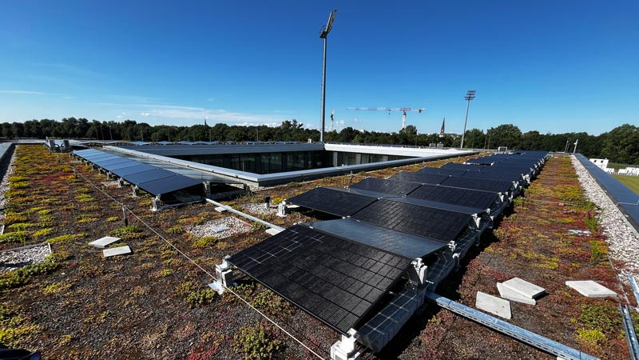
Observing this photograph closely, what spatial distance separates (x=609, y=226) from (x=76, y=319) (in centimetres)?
1874

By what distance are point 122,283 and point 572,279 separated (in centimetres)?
1260

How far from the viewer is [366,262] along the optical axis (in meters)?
5.77

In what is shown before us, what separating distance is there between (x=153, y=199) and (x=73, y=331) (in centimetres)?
835

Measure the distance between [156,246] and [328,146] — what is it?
48.6m

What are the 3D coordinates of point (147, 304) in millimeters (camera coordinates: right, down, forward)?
(-4139, 2987, 5910)

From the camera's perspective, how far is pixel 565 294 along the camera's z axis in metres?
6.35

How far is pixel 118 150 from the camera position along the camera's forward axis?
3547 centimetres

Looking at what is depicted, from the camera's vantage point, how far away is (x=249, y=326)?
17.4 ft

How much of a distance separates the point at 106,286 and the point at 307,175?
14.5 meters

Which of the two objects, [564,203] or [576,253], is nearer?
[576,253]

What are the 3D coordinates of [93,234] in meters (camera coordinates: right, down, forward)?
(-8.99, 2.15, 9.79)

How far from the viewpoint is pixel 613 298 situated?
6.14 metres

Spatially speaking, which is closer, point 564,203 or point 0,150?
point 564,203

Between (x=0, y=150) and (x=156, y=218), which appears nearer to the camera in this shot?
(x=156, y=218)

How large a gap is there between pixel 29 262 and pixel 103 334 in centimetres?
513

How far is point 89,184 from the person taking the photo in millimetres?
18234

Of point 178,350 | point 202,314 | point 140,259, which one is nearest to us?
point 178,350

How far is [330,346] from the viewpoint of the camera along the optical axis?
16.0 ft

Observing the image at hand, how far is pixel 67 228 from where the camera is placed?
10.3 metres

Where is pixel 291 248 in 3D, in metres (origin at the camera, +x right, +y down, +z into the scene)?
(-0.77, 1.84, 6.63)

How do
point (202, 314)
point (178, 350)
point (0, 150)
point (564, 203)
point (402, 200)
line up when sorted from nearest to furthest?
point (178, 350), point (202, 314), point (402, 200), point (564, 203), point (0, 150)

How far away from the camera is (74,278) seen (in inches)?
269
